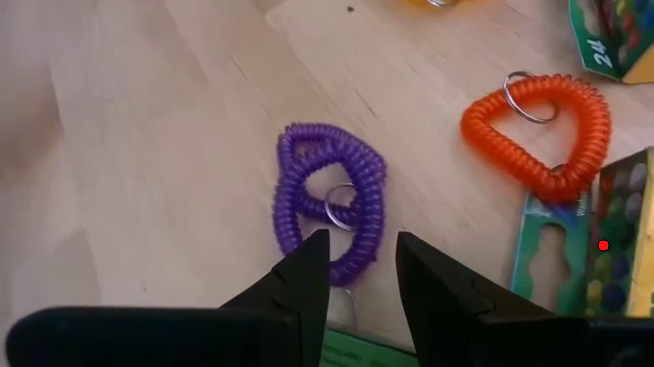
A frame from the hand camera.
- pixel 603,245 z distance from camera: 9 cm.
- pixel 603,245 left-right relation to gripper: Right.
